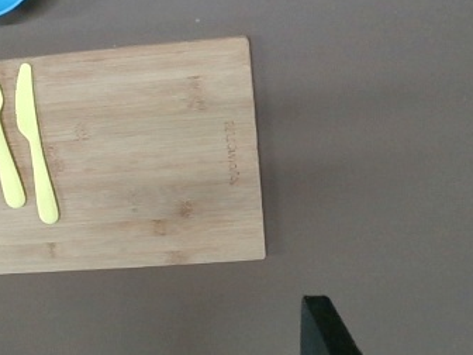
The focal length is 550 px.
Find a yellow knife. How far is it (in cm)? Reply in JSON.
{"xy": [26, 110], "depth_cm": 57.1}
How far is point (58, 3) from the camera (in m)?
0.559
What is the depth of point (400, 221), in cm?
57.5
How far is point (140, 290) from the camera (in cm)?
61.5
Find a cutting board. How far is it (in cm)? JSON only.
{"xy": [148, 127], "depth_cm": 56.7}
